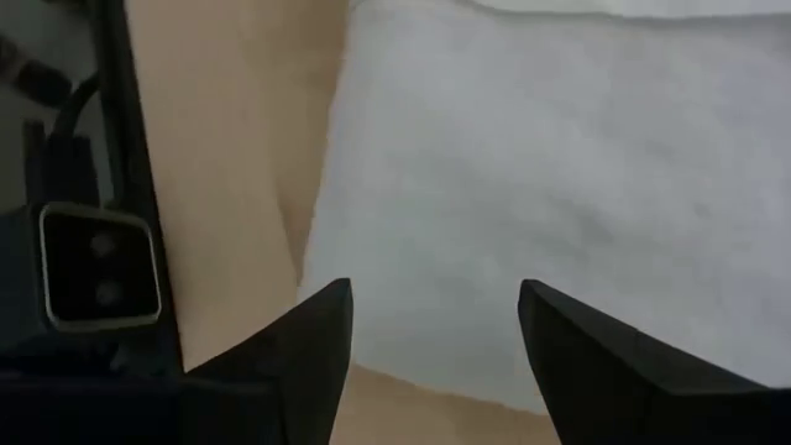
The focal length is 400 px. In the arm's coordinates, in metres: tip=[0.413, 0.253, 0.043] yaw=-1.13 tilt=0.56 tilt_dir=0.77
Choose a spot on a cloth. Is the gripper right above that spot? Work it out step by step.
Cloth: at (559, 153)
Spot straight below the gripper: (449, 292)
Offset right in the image ≈ 0.044 m
Offset up in the image ≈ 0.053 m
Image right, in the arm's axes = (cos(yaw), sin(yaw)) = (cos(-1.13), sin(-1.13)) = (0.427, -0.904)
Image up, in the arm's axes = (-sin(yaw), cos(yaw)) = (0.904, 0.427)
Move = offset right * image right + offset up * image up = 0.044 * (0.427, -0.904) + 0.053 * (0.904, 0.427) = (0.067, -0.017) m
Goal = tip + move = (0.413, 0.253) + (0.067, -0.017) = (0.480, 0.236) m
Distance to move = sqrt(0.067^2 + (-0.017)^2) = 0.069 m
Lined up (within 0.02 m)? 0.069 >= 0.02, so no
